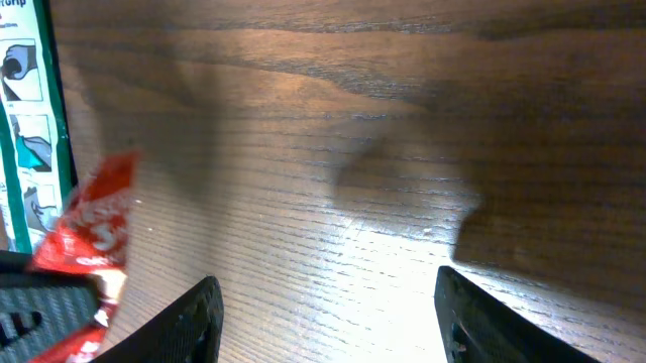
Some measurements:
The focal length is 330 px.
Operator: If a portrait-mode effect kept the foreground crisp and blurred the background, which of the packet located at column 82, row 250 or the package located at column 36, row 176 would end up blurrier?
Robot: The package
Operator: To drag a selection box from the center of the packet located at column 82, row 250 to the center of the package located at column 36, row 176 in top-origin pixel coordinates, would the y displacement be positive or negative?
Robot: Negative
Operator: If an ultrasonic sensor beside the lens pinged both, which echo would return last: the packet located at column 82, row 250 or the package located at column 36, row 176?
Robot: The package
